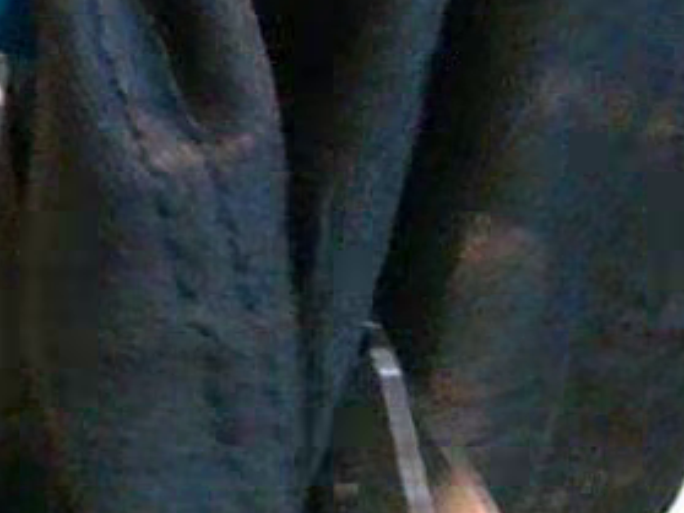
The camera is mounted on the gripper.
distance camera to point (334, 492) = 7.6 cm
distance camera to point (393, 33) = 8.0 cm
distance camera to point (373, 136) = 7.8 cm
distance camera to point (216, 224) = 6.6 cm
distance camera to point (239, 381) = 6.9 cm
